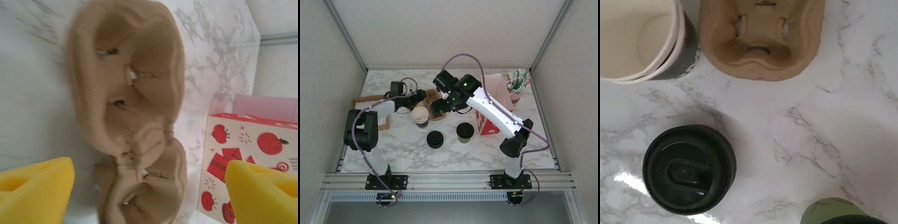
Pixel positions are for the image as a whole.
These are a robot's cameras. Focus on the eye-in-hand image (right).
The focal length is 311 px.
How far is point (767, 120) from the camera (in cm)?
32.6
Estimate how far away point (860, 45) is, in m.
0.305
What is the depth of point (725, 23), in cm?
28.4
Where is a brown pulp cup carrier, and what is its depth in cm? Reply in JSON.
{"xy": [762, 19], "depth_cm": 30.5}
